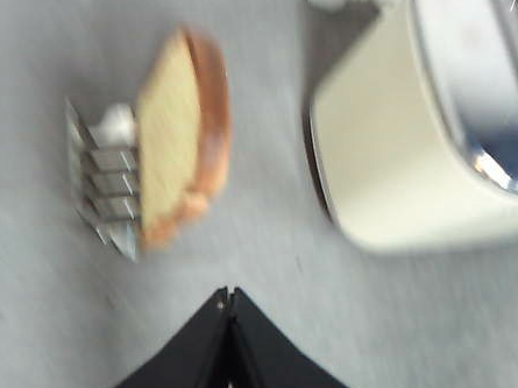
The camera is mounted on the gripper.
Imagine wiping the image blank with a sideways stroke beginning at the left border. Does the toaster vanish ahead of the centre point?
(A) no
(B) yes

A

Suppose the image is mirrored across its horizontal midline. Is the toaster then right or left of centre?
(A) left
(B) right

B

